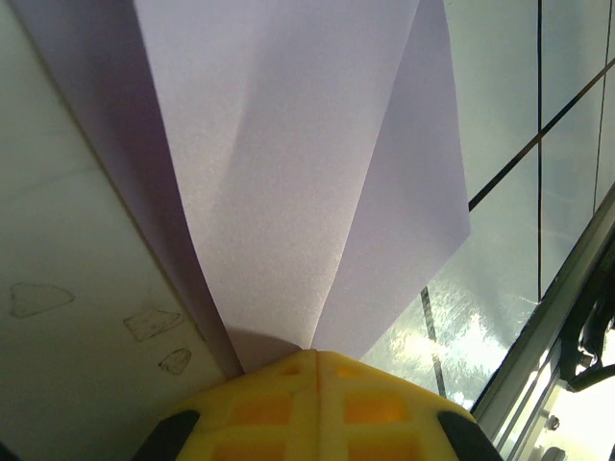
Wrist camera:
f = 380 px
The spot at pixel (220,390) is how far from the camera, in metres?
0.071 m.
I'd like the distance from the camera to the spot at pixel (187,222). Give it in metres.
0.066 m.
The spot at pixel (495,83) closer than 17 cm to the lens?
Yep.
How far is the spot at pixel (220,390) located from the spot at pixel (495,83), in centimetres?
13.1 cm.
